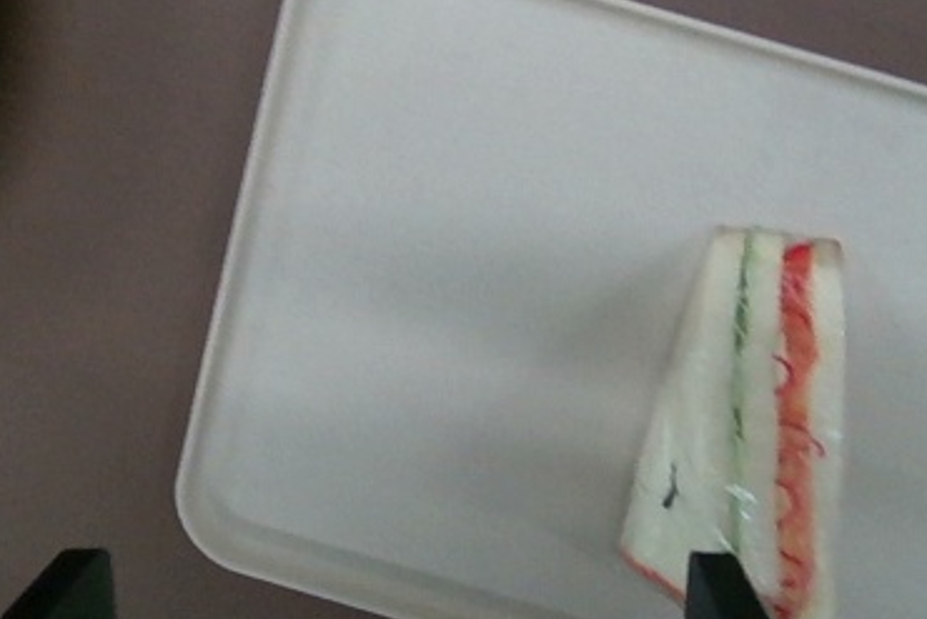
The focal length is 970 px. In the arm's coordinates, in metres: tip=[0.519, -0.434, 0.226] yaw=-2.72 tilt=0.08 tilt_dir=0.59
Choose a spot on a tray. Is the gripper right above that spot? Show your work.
Tray: at (424, 289)
Going straight down, the gripper lands at: (493, 281)
Gap right in the image ≈ -0.027 m
Gap up in the image ≈ -0.003 m
Image right, in the arm's axes = (cos(yaw), sin(yaw)) = (cos(-2.72), sin(-2.72)) = (-0.912, -0.409)
Image up, in the arm's axes = (-sin(yaw), cos(yaw)) = (0.409, -0.912)
Move = gap right × image right + gap up × image up = -0.027 × (-0.912, -0.409) + (-0.003) × (0.409, -0.912) = (0.023, 0.014) m
New position = tip + move = (0.519, -0.434) + (0.023, 0.014) = (0.542, -0.420) m
Distance to move = √(0.023² + 0.014²) = 0.027 m
Lined up (within 0.02 m)? 0.027 ≥ 0.02, so no
